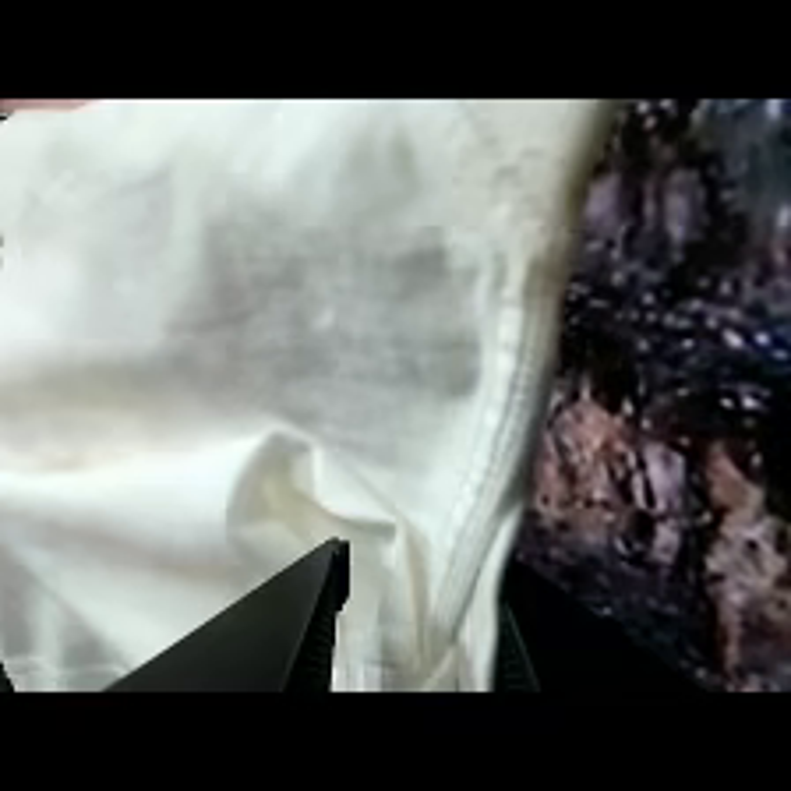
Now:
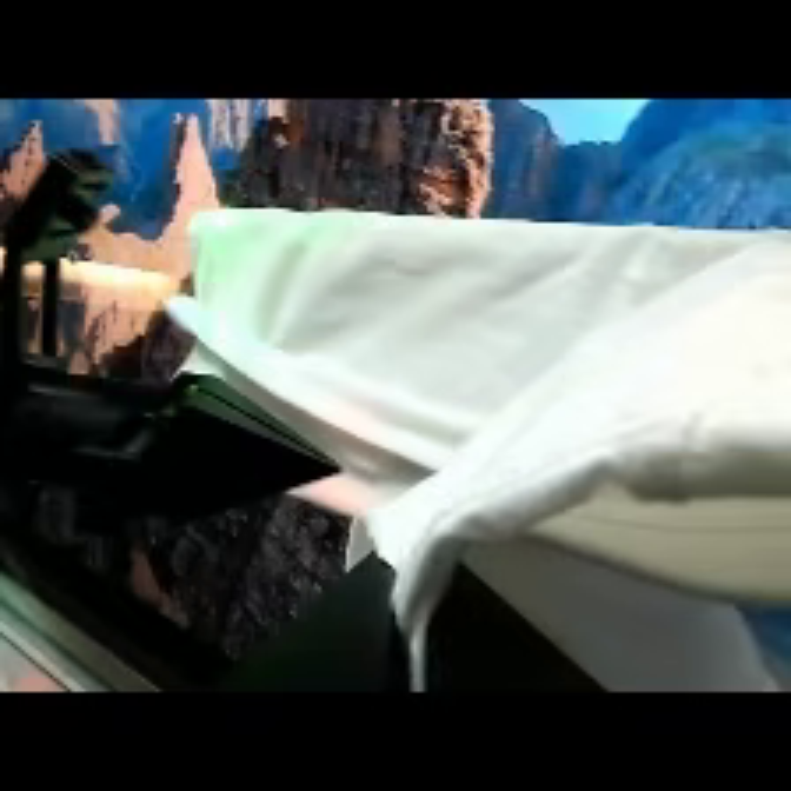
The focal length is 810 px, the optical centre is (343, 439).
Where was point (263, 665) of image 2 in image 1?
on the gripper
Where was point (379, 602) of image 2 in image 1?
on the gripper
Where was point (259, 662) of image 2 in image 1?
on the gripper
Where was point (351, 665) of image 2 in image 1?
on the gripper
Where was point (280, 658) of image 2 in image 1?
on the gripper
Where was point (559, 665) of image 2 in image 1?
on the gripper
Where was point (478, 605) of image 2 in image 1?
on the gripper
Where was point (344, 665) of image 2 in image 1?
on the gripper
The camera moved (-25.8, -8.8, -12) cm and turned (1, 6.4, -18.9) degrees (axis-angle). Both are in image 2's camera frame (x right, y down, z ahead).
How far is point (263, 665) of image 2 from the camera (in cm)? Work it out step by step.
In image 1: it moves with the camera, so can't triangulate
Depth by eye ≈ 11.0 cm
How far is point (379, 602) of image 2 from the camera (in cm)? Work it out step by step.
In image 1: it moves with the camera, so can't triangulate
Depth by eye ≈ 13.1 cm
